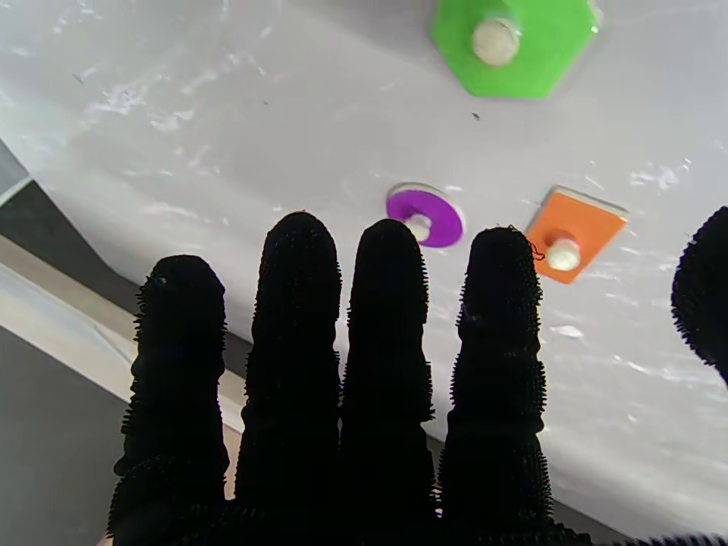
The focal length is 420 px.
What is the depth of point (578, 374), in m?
0.280
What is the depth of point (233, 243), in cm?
35.1
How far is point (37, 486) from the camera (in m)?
0.480
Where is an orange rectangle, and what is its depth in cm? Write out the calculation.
Position in the image: (572, 235)
Edges: (536, 212), (599, 252)
Size in pixels = sqrt((599 - 536)**2 + (252 - 212)**2) = 75 px
True size ~ 3.3 cm
Depth = focal length * true size / size in pixels = 420 * 3.3 / 75 = 18.5 cm
